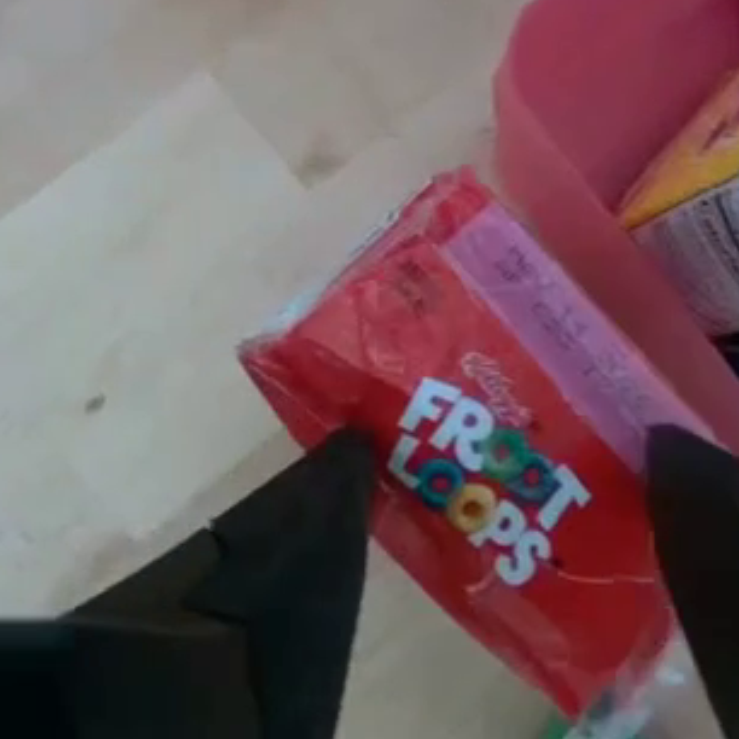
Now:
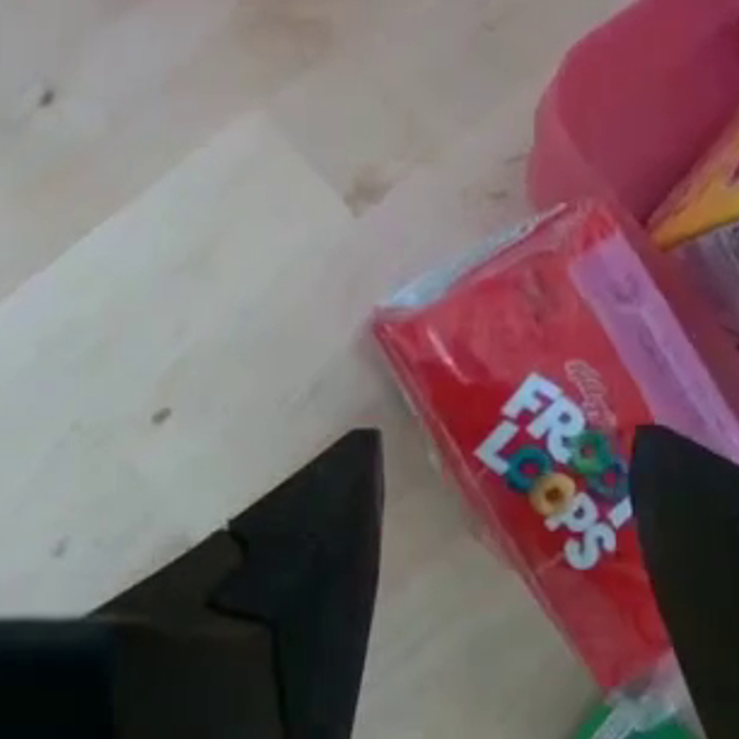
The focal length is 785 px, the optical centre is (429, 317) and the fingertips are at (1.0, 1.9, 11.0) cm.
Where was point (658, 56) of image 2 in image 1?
[634, 20]
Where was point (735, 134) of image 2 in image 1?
[713, 102]
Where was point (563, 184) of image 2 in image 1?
[521, 159]
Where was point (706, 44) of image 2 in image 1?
[690, 10]
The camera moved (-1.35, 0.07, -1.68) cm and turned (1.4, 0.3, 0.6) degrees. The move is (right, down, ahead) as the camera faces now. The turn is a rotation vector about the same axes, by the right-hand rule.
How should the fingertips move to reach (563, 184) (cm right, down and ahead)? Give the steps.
Match in image 1: (521, 159)
Lens distortion: small
With the camera's turn undone = (521, 159) rotated by (-1.4, -0.3, -0.6) degrees = (515, 178)
Shift in x = 515 - 563 = -48 px
Pixels from centre = 515 - 429 = 86 px
Depth = (focal length · move right - pixels from centre · move ahead) / shift = (785 · (-1.35) - 86 · (-1.68)) / (-48) = (-1059.75 - (-144.48)) / (-48) = -915.27 / (-48) = 19.1 cm
Right of the camera = (x - centre x) · depth / focal length = (563 - 429) · 19.1 / 785 = 3.3 cm
Down from the camera = (y - centre y) · depth / focal length = (184 - 317) · 19.1 / 785 = -3.2 cm
Offset = (right, down, depth) - fingertips = (3.3, -3.2, 19.1) - (1.0, 1.9, 11.0) = (2.3, -5.1, 8.1) cm
Is that point where the fingertips would close? no
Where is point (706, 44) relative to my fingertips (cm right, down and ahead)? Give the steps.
Match in image 1: (690, 10)
Lens distortion: small
With the camera's turn undone = (690, 10) rotated by (-1.4, -0.3, -0.6) degrees = (680, 30)
Shift in x = 680 - 706 = -26 px
Pixels from centre = 680 - 429 = 251 px
Depth = (focal length · move right - pixels from centre · move ahead) / shift = (785 · (-1.35) - 251 · (-1.68)) / (-26) = (-1059.75 - (-421.68)) / (-26) = -638.07 / (-26) = 24.5 cm
Right of the camera = (x - centre x) · depth / focal length = (706 - 429) · 24.5 / 785 = 8.6 cm
Down from the camera = (y - centre y) · depth / focal length = (44 - 317) · 24.5 / 785 = -8.5 cm
Offset = (right, down, depth) - fingertips = (8.6, -8.5, 24.5) - (1.0, 1.9, 11.0) = (7.6, -10.4, 13.5) cm
Is that point where the fingertips would close? no
